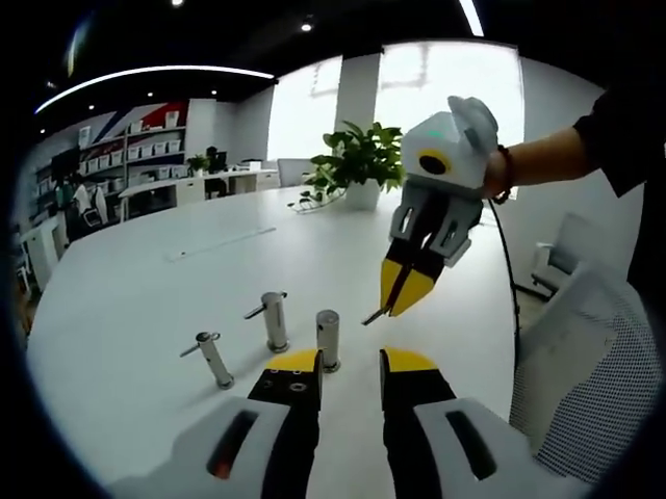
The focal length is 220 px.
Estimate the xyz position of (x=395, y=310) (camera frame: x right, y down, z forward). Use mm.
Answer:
(43, 50, 185)

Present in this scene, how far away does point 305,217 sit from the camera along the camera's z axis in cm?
68.4

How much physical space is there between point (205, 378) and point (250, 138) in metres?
5.272

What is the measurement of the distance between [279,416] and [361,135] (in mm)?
879

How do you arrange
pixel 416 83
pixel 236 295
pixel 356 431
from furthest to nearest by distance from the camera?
pixel 416 83, pixel 236 295, pixel 356 431

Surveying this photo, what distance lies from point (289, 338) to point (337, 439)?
5.02 inches

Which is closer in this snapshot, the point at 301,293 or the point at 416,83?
the point at 301,293

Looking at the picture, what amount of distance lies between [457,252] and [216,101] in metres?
6.109

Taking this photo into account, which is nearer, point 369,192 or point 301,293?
point 301,293

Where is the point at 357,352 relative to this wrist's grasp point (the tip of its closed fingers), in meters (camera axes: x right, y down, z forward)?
(0.009, 0.049, 0.104)

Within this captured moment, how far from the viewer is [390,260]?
7.69 inches

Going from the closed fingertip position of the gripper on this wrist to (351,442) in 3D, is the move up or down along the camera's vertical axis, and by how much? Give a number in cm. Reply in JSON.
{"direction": "down", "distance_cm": 9.0}

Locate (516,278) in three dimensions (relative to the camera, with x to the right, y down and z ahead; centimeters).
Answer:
(188.6, 27.5, 189.7)

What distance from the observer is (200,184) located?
232.2 cm

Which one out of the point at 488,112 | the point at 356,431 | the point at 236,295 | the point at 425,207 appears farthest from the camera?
the point at 236,295

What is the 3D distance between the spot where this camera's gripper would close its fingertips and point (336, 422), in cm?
8.6

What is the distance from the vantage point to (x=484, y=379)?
177mm

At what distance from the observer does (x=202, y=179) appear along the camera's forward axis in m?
2.340

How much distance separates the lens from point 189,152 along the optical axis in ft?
12.098

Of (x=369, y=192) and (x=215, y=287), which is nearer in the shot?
(x=215, y=287)

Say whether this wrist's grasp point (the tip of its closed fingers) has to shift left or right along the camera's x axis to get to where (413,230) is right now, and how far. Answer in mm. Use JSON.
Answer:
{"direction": "right", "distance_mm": 58}

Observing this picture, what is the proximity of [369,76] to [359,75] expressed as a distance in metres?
0.177

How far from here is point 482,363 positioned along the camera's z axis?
0.657ft

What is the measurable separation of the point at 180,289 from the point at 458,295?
457mm

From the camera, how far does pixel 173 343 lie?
0.180 meters

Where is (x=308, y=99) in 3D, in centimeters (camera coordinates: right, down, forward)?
(-63.3, -260.4, 303.3)

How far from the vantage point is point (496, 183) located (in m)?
0.177
